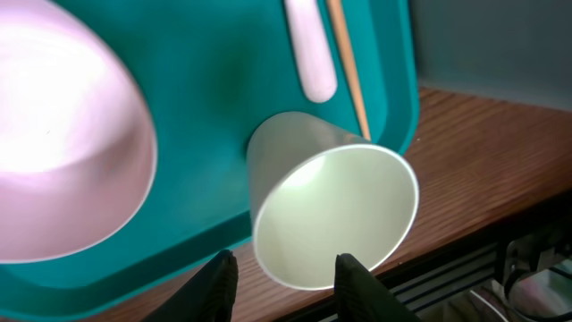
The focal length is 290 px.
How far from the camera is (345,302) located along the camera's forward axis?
0.265 feet

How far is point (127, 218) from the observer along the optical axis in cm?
14.1

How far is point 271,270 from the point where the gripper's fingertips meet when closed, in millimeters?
40

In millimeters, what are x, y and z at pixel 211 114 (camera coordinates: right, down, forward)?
(-46, -29, 178)

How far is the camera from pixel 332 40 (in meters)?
0.179

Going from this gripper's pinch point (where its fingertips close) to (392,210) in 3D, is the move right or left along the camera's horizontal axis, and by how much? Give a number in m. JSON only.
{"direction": "right", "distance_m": 0.054}

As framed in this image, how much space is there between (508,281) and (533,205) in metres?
0.085

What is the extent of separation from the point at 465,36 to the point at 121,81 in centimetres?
18.1

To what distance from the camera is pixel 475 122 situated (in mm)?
239

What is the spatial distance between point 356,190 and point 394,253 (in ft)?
0.492

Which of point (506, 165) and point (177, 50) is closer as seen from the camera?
point (177, 50)

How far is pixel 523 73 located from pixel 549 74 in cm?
1.1

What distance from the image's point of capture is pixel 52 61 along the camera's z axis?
0.470 feet

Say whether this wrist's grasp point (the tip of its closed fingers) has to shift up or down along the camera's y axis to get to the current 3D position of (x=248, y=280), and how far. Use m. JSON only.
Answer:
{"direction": "down", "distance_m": 0.068}

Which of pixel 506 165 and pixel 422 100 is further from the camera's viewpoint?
pixel 506 165

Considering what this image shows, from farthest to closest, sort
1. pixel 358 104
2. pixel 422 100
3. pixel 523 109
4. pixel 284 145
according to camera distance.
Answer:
pixel 523 109
pixel 422 100
pixel 358 104
pixel 284 145

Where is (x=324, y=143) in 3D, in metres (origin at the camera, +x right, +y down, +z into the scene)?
(0.015, -0.007, 0.118)

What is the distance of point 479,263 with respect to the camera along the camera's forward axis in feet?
0.954

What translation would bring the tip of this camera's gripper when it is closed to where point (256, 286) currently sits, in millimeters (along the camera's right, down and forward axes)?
(-25, 76, 159)

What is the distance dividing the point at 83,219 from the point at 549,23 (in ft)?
0.750

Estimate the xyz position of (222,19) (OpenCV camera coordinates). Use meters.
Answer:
(-0.036, -0.078, 0.158)

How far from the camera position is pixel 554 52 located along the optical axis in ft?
0.374

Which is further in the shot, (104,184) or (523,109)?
(523,109)

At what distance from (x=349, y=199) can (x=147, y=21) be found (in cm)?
14.6

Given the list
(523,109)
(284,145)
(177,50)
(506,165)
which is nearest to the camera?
(284,145)

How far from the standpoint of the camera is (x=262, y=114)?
186 mm

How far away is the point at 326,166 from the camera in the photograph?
193 millimetres
